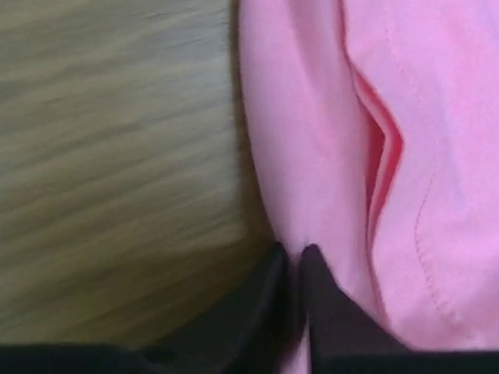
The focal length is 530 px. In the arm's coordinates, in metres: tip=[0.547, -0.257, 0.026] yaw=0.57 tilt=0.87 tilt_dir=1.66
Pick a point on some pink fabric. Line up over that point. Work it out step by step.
Pink fabric: at (491, 45)
Going straight down, the gripper lands at: (290, 244)
Gap right in the image ≈ 0.075 m
Gap up in the image ≈ 0.059 m
Image right, in the arm's axes = (cos(yaw), sin(yaw)) = (cos(0.57), sin(0.57)) = (0.842, 0.540)
Image up, in the arm's axes = (-sin(yaw), cos(yaw)) = (-0.540, 0.842)
Move = gap right * image right + gap up * image up = 0.075 * (0.842, 0.540) + 0.059 * (-0.540, 0.842) = (0.031, 0.090) m
Goal = tip + move = (0.547, -0.257) + (0.031, 0.090) = (0.578, -0.167) m
Distance to move = sqrt(0.031^2 + 0.090^2) = 0.095 m
Lined up already (within 0.02 m)? 0.095 >= 0.02, so no
